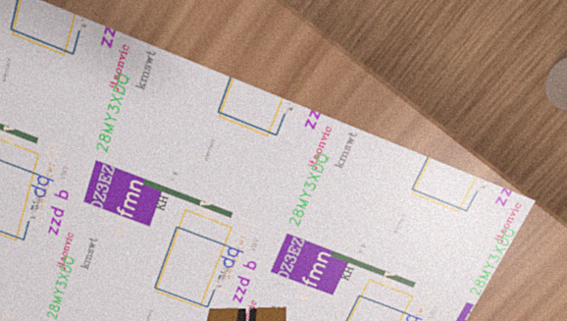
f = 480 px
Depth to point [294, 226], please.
22.8 centimetres.
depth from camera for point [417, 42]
79.3 centimetres.
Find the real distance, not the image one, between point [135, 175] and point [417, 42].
67.0 centimetres.
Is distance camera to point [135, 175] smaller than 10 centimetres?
No.
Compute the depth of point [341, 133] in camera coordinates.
21.5 centimetres.
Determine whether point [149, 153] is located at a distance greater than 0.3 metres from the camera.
No.
